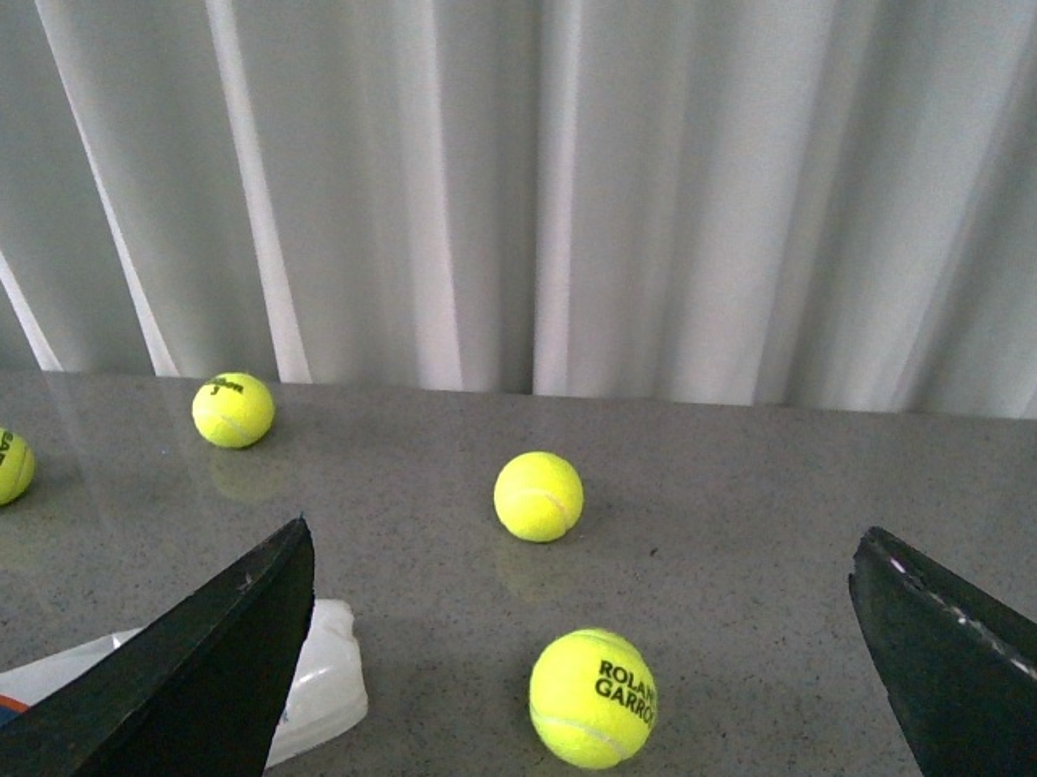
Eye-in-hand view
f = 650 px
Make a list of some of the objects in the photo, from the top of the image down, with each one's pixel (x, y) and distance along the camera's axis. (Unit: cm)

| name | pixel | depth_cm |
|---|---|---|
| gray curtain | [802, 203] | 58.9 |
| yellow tennis ball | [232, 410] | 57.6 |
| yellow tennis ball | [17, 458] | 51.7 |
| yellow tennis ball | [538, 496] | 46.6 |
| white plastic bottle | [328, 695] | 33.7 |
| yellow tennis ball | [593, 703] | 31.7 |

